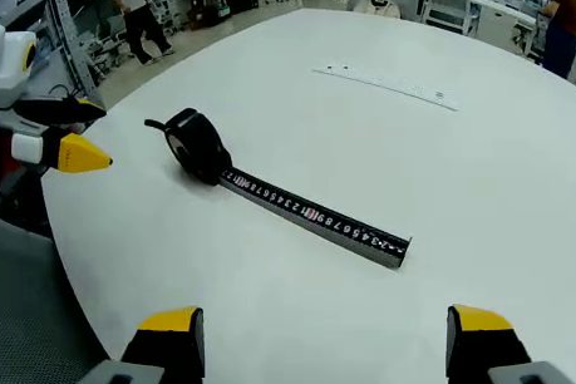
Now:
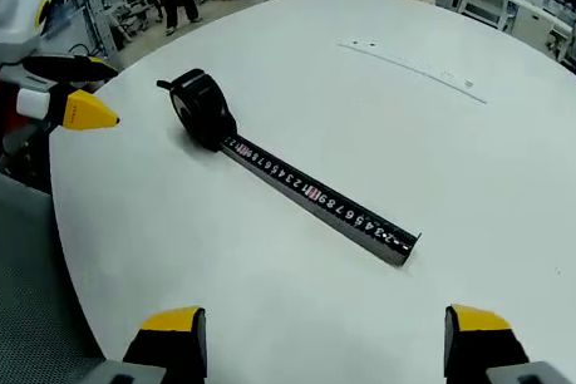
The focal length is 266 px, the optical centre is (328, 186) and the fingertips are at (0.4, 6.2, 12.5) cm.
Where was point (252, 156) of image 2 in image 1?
[251, 186]
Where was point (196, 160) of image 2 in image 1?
[195, 193]
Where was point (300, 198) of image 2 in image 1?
[300, 220]
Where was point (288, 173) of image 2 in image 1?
[286, 199]
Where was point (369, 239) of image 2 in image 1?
[366, 247]
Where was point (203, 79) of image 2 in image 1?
[198, 118]
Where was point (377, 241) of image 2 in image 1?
[373, 249]
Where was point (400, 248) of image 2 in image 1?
[395, 252]
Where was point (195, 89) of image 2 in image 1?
[190, 129]
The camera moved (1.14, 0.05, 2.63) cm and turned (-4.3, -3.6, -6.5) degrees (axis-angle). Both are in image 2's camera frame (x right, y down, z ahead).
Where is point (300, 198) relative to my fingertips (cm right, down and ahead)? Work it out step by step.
Match in image 1: (300, 220)
Lens distortion: small
Corrected for the turn = (300, 220) rotated by (4.3, 3.6, 6.5) degrees = (314, 197)
Disparity in x = 314 - 300 = 14 px
Pixels from centre = 314 - 328 = -14 px
Depth = (focal length * move right - pixels from centre * move ahead) / disparity = (266 * 1.14 - (-14) * 2.63) / 14 = (303.24 - (-36.82)) / 14 = 340.06 / 14 = 24.3 cm
Right of the camera = (x - centre x) * depth / focal length = (300 - 328) * 24.3 / 266 = -2.6 cm
Down from the camera = (y - centre y) * depth / focal length = (198 - 186) * 24.3 / 266 = 1.1 cm
Offset = (right, down, depth) - fingertips = (-2.6, 1.1, 24.3) - (0.4, 6.2, 12.5) = (-3.0, -5.1, 11.8) cm
Is that point where the fingertips would close? no
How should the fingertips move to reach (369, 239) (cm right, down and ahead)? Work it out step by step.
Match in image 1: (366, 247)
Lens distortion: small
Corrected for the turn = (366, 247) rotated by (4.3, 3.6, 6.5) degrees = (376, 232)
Disparity in x = 376 - 369 = 7 px, too small to triangulate
Depth ~ 21.7 cm
Right of the camera = (x - centre x) * depth / focal length = (369 - 328) * 21.7 / 266 = 3.3 cm
Down from the camera = (y - centre y) * depth / focal length = (239 - 186) * 21.7 / 266 = 4.3 cm
Offset = (right, down, depth) - fingertips = (3.3, 4.3, 21.7) - (0.4, 6.2, 12.5) = (2.9, -1.9, 9.2) cm
Is that point where the fingertips would close? no
